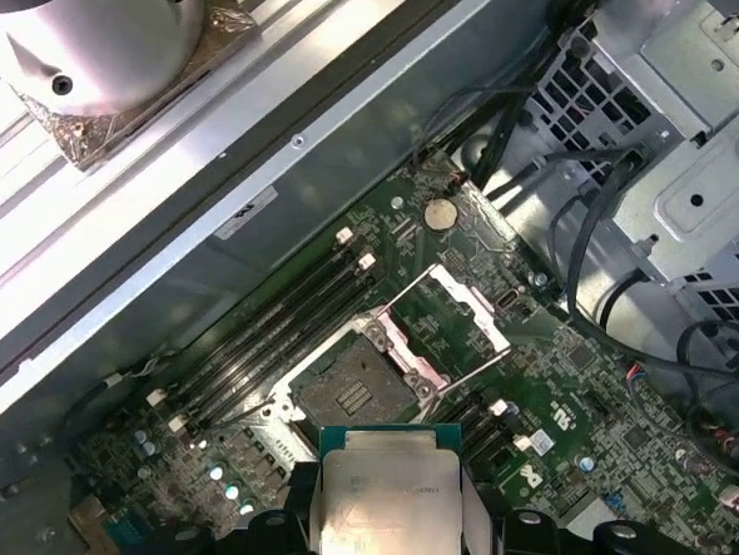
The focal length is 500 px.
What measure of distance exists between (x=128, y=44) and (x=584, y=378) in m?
0.339

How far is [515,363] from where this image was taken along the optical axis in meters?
0.303

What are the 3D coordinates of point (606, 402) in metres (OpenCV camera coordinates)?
(0.145, 0.077, 0.302)

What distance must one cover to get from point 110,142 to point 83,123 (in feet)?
0.075

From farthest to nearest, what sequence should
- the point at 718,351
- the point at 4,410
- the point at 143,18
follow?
the point at 718,351 → the point at 143,18 → the point at 4,410

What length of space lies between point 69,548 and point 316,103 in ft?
0.865

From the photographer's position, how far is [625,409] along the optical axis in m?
0.301

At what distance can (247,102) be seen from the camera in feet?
1.126

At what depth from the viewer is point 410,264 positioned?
0.310 m

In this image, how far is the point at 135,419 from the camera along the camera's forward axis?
0.991 ft

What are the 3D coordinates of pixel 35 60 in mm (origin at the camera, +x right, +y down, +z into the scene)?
(-197, -128, 291)

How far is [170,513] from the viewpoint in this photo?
29.6cm

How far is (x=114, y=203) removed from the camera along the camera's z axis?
33.9 centimetres

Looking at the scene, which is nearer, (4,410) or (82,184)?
(4,410)

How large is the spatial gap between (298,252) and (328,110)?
6.07 inches

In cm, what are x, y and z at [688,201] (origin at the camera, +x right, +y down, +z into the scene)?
(14.7, -3.5, 23.0)

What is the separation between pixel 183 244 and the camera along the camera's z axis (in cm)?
16.1

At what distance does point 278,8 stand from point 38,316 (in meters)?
0.280

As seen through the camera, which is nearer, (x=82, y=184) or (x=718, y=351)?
(x=718, y=351)

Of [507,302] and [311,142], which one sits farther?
[507,302]

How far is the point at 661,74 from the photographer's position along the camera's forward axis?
0.780 feet

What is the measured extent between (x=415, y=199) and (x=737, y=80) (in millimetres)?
170

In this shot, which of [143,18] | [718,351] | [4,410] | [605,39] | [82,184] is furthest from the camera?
[82,184]
